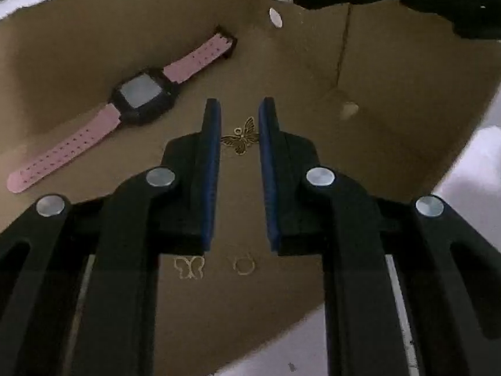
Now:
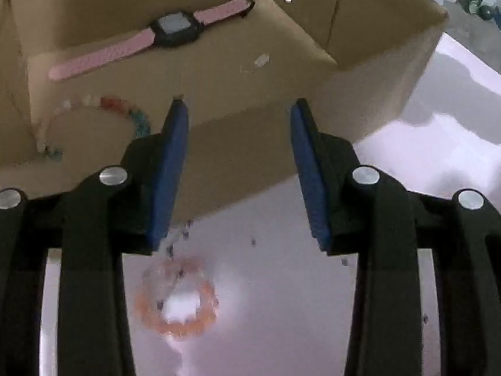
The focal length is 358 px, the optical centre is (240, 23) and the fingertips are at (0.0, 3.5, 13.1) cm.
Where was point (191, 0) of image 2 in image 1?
[159, 51]
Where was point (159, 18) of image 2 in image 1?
[123, 85]
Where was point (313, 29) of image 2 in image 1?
[315, 60]
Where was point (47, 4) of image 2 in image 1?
out of view
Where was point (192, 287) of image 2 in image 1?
out of view
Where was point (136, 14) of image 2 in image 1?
[96, 83]
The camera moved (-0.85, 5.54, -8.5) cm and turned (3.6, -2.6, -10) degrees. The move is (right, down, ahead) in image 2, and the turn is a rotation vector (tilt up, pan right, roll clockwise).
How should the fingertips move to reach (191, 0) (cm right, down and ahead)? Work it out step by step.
In image 1: (159, 51)
Lens distortion: small
Without the rotation = (159, 51) rotated by (-3.6, 2.6, 10) degrees = (170, 60)
Parallax in y = 60 - 0 = 60 px
Pixels from centre = 60 - 23 = 37 px
Depth = (focal length * move down - pixels from centre * move ahead) / parallax = (358 * 5.54 - 37 * (-8.5)) / 60 = (1983.32 - (-314.5)) / 60 = 2297.82 / 60 = 38.3 cm
Right of the camera = (x - centre x) * depth / focal length = (191 - 240) * 38.3 / 358 = -5.2 cm
Down from the camera = (y - centre y) * depth / focal length = (0 - 23) * 38.3 / 358 = -2.5 cm
From the fingertips = (right, down, depth) - fingertips = (-5.2, -2.5, 38.3) - (0.0, 3.5, 13.1) = (-5.2, -6.0, 25.2) cm
Between the fingers? no
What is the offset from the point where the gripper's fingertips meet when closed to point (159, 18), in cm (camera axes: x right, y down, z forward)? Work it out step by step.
In image 1: (123, 85)
Lens distortion: small
Without the rotation = (123, 85) rotated by (-3.6, 2.6, 10) degrees = (129, 87)
Parallax in y = 87 - 18 = 69 px
Pixels from centre = 87 - 23 = 64 px
Depth = (focal length * move down - pixels from centre * move ahead) / parallax = (358 * 5.54 - 64 * (-8.5)) / 69 = (1983.32 - (-544)) / 69 = 2527.32 / 69 = 36.6 cm
Right of the camera = (x - centre x) * depth / focal length = (159 - 240) * 36.6 / 358 = -8.3 cm
Down from the camera = (y - centre y) * depth / focal length = (18 - 23) * 36.6 / 358 = -0.5 cm
From the fingertips = (right, down, depth) - fingertips = (-8.3, -0.5, 36.6) - (0.0, 3.5, 13.1) = (-8.3, -4.0, 23.5) cm
Between the fingers? no
